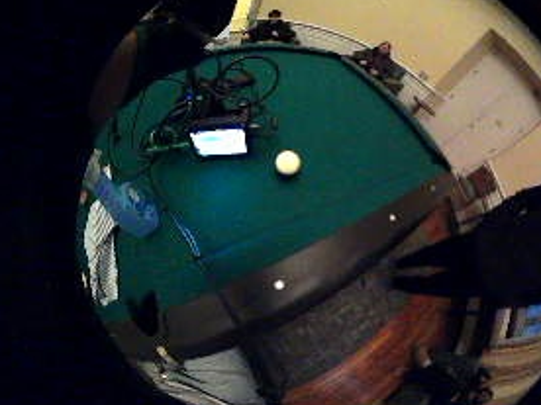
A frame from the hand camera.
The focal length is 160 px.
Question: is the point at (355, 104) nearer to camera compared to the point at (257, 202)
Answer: no

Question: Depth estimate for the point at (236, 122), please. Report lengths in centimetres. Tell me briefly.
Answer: 26.8 centimetres.

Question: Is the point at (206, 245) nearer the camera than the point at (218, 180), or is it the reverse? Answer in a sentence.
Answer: The closer one is the point at (206, 245).

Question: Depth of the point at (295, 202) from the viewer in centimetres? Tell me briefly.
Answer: About 32.7 centimetres from the camera.

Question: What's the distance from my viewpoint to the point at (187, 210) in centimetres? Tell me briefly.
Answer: Looks like 31.0 centimetres.

